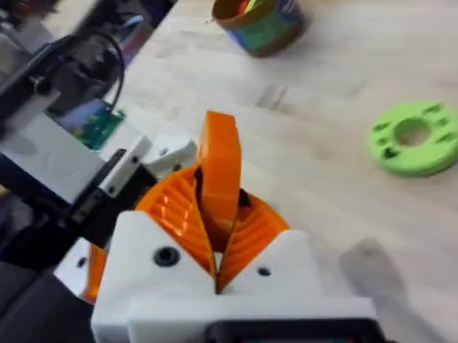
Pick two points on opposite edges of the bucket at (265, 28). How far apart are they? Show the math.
Physical size ≈ 14.0 cm
Edge pixels: (223, 28), (304, 28)
Size in the image = 304 - 223 = 81 px
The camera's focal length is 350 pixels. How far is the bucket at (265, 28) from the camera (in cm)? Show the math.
Depth = focal length × physical size / size in the image = 350 × 14.0 / 81 = 60.5 cm
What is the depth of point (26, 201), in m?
0.384
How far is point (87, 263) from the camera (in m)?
0.306
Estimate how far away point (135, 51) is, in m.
1.095
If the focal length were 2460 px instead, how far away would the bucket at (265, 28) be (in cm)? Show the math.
Depth = focal length × physical size / size in the image = 2460 × 14.0 / 81 = 425.2 cm
